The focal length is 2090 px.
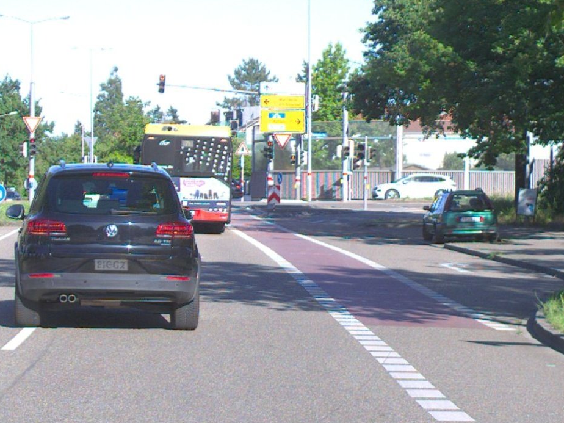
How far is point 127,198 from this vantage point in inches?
787

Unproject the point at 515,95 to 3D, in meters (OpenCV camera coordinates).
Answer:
(6.47, -3.20, 58.03)

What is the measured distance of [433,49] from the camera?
207ft

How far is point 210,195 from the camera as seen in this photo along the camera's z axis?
5784 cm

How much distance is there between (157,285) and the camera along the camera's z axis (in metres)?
19.8

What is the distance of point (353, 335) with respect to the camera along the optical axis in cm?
2116

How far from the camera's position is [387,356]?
18672 mm

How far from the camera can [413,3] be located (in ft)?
249

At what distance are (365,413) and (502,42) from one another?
50854 millimetres

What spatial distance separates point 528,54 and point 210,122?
984 cm

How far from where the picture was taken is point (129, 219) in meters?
19.7

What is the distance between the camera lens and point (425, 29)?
6541 centimetres

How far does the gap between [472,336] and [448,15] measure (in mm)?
40830

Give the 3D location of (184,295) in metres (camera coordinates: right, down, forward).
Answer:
(-0.93, 0.79, 19.89)

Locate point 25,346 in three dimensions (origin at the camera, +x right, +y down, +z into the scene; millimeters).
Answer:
(-2307, 1204, 18795)

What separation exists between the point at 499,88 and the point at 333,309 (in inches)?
1291

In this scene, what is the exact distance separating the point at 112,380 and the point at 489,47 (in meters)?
44.7

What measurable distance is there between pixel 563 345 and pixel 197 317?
3.63 metres
